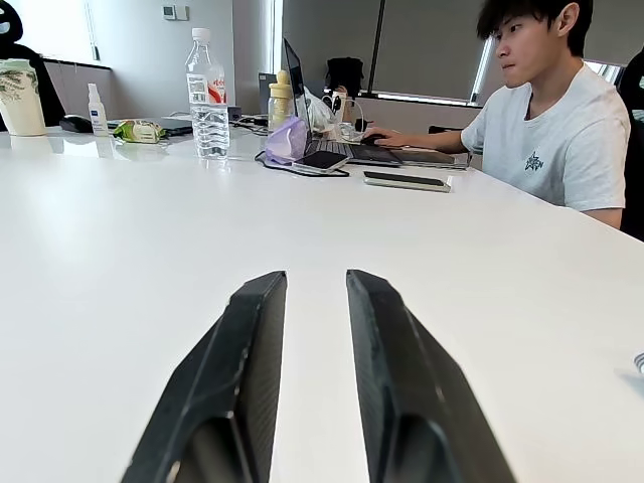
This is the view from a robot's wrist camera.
Q: the depth at the bottle @ 208,95, in mm?
A: 601 millimetres
Q: the depth at the spot at 619,166, in mm?
A: 622 millimetres
Q: the depth at the spot at 574,469, in mm?
A: 146 millimetres
Q: the depth at the spot at 505,128, in mm?
A: 845 millimetres
Q: the depth at the spot at 289,200, in mm?
A: 456 millimetres
